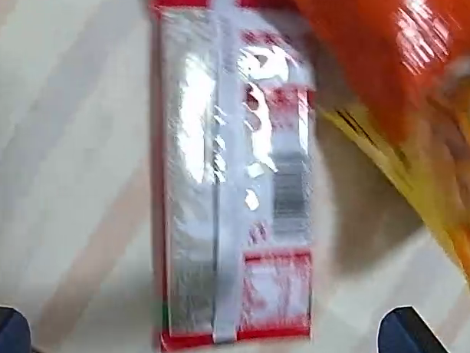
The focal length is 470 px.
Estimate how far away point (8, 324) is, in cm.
9.7
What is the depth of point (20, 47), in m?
0.15
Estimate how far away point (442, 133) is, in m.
0.16
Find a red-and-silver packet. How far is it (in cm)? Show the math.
Location: (234, 164)
Endpoints: (152, 169), (312, 166)
Size in pixels = sqrt((312 - 152)^2 + (169 - 166)^2) = 160 px
Physical size ≈ 5.8 cm
Depth = focal length * physical size / size in pixels = 470 * 5.8 / 160 = 17.0 cm
